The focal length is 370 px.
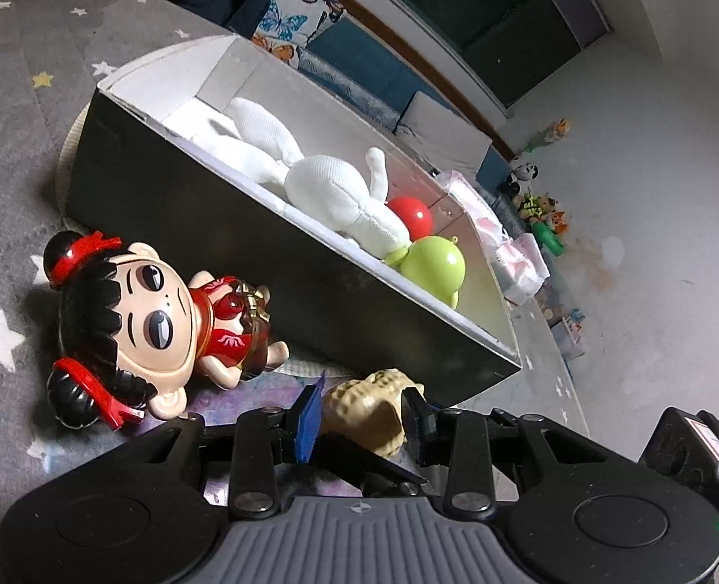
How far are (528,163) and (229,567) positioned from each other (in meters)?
2.723

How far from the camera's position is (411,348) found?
0.632 ft

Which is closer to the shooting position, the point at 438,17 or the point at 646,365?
the point at 646,365

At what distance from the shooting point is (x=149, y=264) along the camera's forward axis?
0.348 ft

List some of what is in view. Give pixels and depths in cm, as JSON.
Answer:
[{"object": "red dress", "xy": [238, 341], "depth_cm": 12.6}]

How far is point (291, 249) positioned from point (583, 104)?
2.922 meters

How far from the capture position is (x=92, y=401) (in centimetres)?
7.9

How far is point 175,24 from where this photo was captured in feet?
1.043

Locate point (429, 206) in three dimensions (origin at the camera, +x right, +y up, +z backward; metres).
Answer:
(0.064, 0.078, -0.334)

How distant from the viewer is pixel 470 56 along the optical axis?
226.8cm

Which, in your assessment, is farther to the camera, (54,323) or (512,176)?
(512,176)

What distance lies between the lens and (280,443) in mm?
93

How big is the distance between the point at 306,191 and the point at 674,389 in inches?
79.21

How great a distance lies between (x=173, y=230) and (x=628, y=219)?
2.335 metres

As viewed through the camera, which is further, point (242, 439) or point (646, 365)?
point (646, 365)

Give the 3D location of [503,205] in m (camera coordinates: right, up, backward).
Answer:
(0.926, 0.564, -2.249)

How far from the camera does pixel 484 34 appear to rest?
2.133 meters

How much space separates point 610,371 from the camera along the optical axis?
1.622 m
